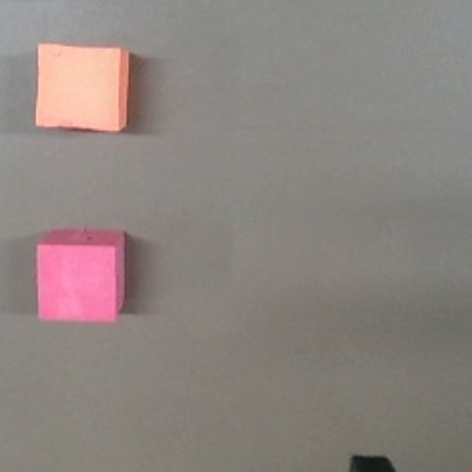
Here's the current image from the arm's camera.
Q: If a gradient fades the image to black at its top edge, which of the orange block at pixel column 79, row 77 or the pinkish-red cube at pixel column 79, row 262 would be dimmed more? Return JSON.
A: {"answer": "the orange block"}
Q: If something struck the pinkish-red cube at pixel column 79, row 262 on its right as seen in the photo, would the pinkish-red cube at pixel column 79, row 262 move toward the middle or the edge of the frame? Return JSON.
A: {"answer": "the edge"}
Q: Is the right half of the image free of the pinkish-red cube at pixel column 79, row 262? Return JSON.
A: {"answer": "yes"}
